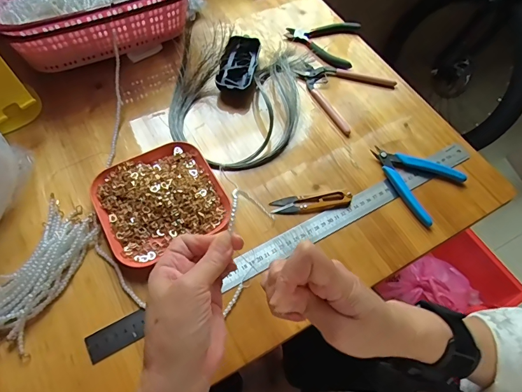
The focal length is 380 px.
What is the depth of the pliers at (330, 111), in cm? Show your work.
Edge pixels: (296, 72), (396, 84)
True size across the line of sight ≈ 15.3 cm
Size in the image = √((396 − 296)² + (84 − 72)²) = 101 px
Depth = focal length × true size / size in the image = 380 × 15.3 / 101 = 57.6 cm
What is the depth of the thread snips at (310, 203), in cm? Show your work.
Edge pixels: (269, 205), (352, 195)
True size across the line of sight ≈ 10.4 cm
Size in the image = √((352 − 269)² + (205 − 195)²) = 84 px
Depth = focal length × true size / size in the image = 380 × 10.4 / 84 = 47.0 cm
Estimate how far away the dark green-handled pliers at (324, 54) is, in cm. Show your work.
Edge pixels: (284, 35), (360, 26)
True size across the line of sight ≈ 12.7 cm
Size in the image = √((360 − 284)² + (35 − 26)²) = 77 px
Depth = focal length × true size / size in the image = 380 × 12.7 / 77 = 62.7 cm
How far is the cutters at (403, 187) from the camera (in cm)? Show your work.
Edge pixels: (372, 150), (467, 178)
True size across the line of sight ≈ 13.0 cm
Size in the image = √((467 − 372)² + (178 − 150)²) = 99 px
Depth = focal length × true size / size in the image = 380 × 13.0 / 99 = 49.9 cm
